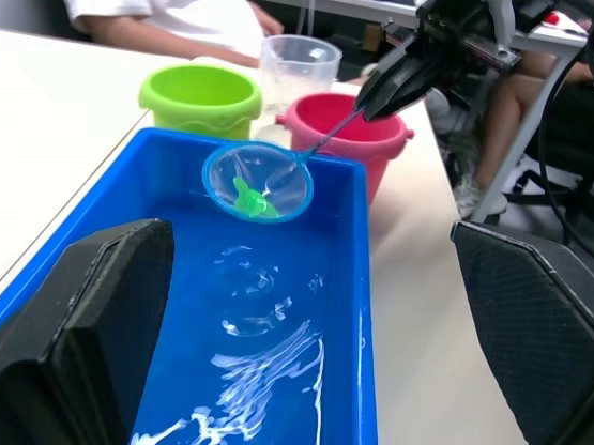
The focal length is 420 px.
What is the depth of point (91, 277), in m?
0.06
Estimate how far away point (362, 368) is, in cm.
19.5
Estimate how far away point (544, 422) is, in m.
0.07
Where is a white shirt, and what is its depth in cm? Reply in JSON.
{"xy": [226, 24], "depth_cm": 88.8}
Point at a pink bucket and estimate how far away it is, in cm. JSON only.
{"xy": [374, 143], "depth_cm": 29.7}
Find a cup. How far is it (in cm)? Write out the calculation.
Location: (177, 106)
Edges: (140, 88), (260, 109)
Size in pixels = sqrt((260 - 140)^2 + (109 - 88)^2) = 122 px
Actual size: about 11.0 cm
Distance from the camera = focal length * actual size / size in pixels = 420 * 11.0 / 122 = 37.9 cm
